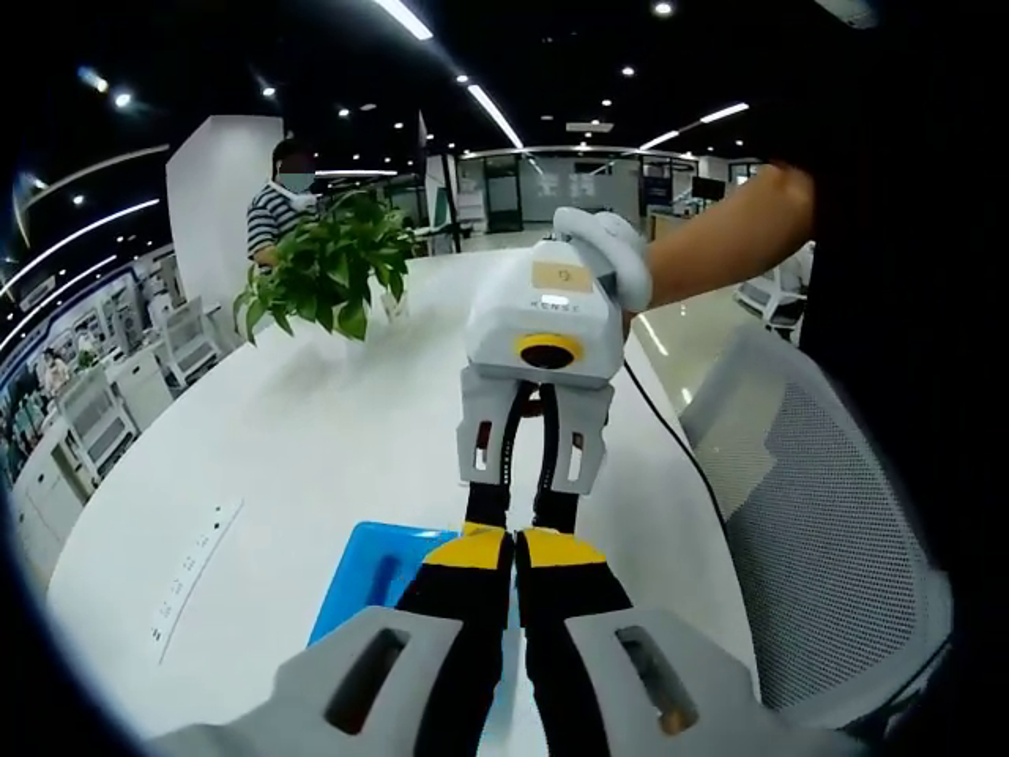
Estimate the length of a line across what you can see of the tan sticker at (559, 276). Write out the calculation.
Actual size ≈ 2.4 cm
Edges: (534, 274), (592, 279)
Size in the image = √((592 − 534)² + (279 − 274)²) = 58 px
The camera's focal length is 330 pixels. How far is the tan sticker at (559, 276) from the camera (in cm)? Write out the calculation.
Distance = focal length × actual size ÷ size in the image = 330 × 2.4 ÷ 58 = 13.7 cm
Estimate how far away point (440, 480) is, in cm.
35.8
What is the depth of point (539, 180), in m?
5.256
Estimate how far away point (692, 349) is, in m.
2.289
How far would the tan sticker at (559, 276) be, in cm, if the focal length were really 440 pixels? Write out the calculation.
Distance = focal length × actual size ÷ size in the image = 440 × 2.4 ÷ 58 = 18.2 cm
